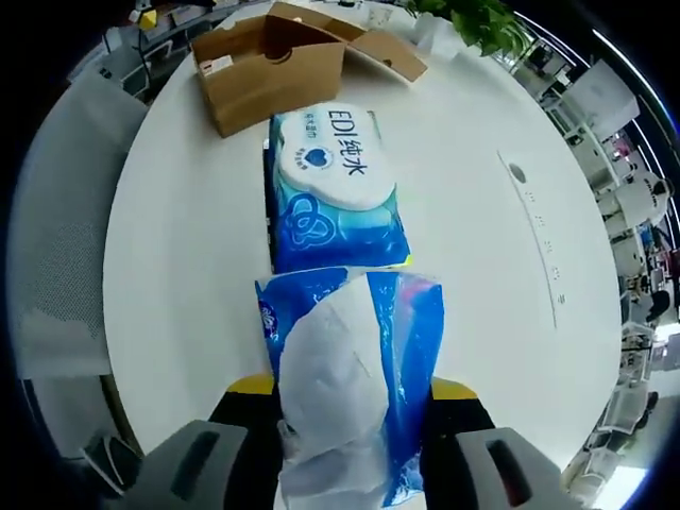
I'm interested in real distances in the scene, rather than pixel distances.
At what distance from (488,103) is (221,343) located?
0.609 metres

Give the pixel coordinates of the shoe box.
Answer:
(278,62)

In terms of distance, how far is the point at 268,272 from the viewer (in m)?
0.174

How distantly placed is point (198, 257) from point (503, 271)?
0.313 meters

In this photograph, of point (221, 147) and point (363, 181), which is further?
point (221, 147)

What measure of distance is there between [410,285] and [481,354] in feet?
0.521

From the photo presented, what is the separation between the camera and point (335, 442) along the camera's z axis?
2.38 inches

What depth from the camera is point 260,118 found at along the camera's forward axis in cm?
19.7

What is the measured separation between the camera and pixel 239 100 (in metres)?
0.156

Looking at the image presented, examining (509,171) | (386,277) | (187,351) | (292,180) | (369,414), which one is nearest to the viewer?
(369,414)

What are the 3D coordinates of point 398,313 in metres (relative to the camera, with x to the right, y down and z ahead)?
(0.019, 0.016, 0.090)

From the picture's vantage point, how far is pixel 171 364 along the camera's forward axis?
14.0cm

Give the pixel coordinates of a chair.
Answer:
[58,244]

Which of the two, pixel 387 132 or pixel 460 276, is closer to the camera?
pixel 460 276

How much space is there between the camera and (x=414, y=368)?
0.083 m

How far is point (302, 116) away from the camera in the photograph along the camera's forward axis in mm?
137

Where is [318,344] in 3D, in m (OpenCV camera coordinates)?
(-0.012, 0.024, 0.075)

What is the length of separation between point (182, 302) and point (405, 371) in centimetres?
18.5

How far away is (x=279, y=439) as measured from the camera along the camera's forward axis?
6.5 centimetres
